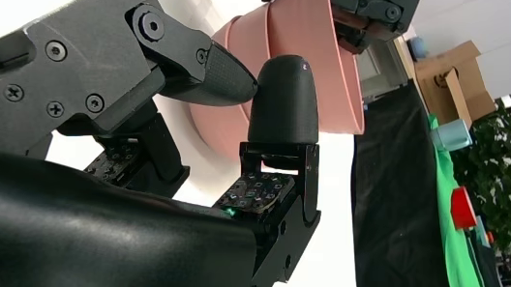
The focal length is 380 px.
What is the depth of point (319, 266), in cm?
42.5
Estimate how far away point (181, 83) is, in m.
0.102
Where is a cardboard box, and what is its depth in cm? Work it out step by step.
Location: (449, 78)
Opposite edges: (442, 54), (471, 123)
Size in the image = √((471 - 442)² + (123 - 54)²) = 75 px
Actual size ≈ 38.6 cm
Distance = focal length · actual size / size in the image = 380 · 38.6 / 75 = 195.6 cm
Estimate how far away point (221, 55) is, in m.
0.109
